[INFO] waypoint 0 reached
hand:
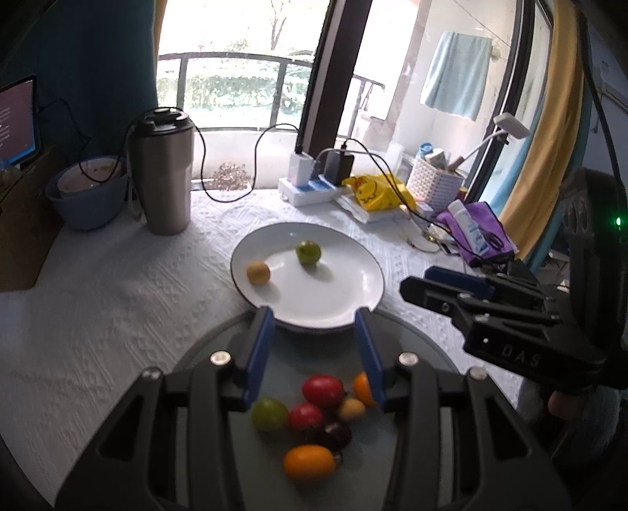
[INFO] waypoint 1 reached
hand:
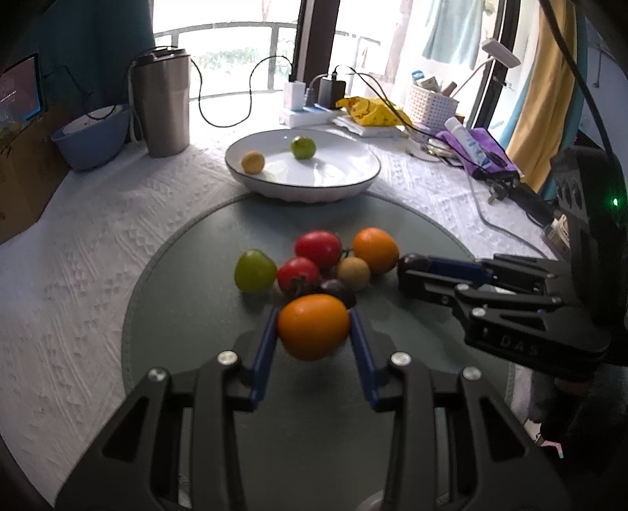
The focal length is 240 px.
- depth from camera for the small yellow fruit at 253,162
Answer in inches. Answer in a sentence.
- Seen from the camera, the small yellow fruit at 253,162 lies at a depth of 9.6 inches.
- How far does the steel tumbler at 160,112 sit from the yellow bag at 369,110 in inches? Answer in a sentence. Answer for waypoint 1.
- Going straight from the yellow bag at 369,110 to the steel tumbler at 160,112 covers 13.7 inches.
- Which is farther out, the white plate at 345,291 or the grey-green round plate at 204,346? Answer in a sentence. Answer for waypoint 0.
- As for the white plate at 345,291 and the grey-green round plate at 204,346, the farther away is the white plate.
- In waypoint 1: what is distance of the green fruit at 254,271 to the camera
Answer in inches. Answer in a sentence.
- The z-distance from the camera to the green fruit at 254,271 is 5.7 inches.
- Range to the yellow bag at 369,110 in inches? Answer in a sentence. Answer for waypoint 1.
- The camera is separated from the yellow bag at 369,110 by 14.7 inches.
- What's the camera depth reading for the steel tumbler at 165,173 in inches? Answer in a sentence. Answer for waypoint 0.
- The steel tumbler at 165,173 sits 9.6 inches from the camera.
